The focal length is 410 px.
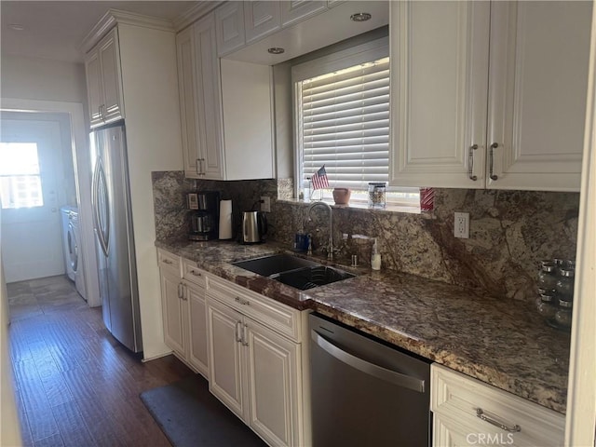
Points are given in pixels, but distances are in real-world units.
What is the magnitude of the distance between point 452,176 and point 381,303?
1.87 ft

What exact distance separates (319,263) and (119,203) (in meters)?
1.73

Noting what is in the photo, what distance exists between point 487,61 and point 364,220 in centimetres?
114

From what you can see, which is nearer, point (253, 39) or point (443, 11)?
point (443, 11)

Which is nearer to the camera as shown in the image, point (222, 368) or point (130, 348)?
point (222, 368)

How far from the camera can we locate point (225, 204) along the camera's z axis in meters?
3.26

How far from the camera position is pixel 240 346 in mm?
2248

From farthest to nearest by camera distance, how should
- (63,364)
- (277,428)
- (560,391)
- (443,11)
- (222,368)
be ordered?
(63,364)
(222,368)
(277,428)
(443,11)
(560,391)

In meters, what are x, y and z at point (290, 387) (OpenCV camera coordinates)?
(-0.04, 0.76, 1.90)

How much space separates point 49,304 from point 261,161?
3.43 metres

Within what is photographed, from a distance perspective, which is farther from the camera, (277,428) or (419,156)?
(277,428)

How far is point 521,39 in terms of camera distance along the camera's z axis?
1.24 metres

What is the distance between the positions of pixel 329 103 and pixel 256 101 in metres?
0.56

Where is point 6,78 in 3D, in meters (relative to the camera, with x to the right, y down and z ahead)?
(-2.80, -1.39, 3.96)

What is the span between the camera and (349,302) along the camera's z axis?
1.70m

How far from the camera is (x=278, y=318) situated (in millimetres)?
1932

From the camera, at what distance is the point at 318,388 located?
5.82 ft

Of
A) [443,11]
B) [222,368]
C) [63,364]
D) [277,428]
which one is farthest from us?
[63,364]

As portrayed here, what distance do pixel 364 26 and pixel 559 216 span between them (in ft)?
4.25

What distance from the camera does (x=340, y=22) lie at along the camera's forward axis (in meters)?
2.03

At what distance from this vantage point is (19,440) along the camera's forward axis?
55 cm

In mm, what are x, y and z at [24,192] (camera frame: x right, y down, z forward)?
(-3859, -440, 5832)

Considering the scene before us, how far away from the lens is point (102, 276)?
12.0 ft
